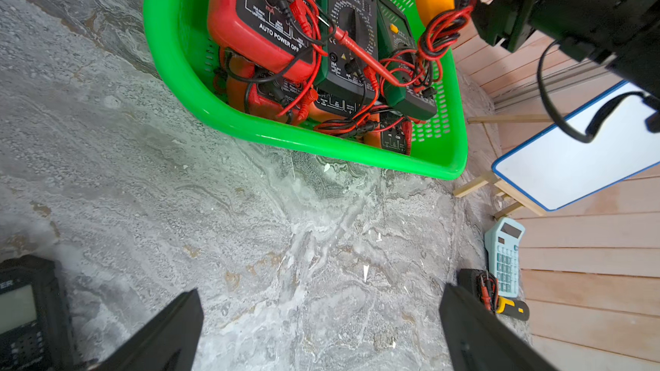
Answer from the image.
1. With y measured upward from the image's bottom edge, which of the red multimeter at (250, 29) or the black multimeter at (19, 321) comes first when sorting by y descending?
the red multimeter
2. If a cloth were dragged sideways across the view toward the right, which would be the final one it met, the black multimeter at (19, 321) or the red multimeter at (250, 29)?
the red multimeter
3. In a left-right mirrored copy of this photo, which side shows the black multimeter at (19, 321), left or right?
right
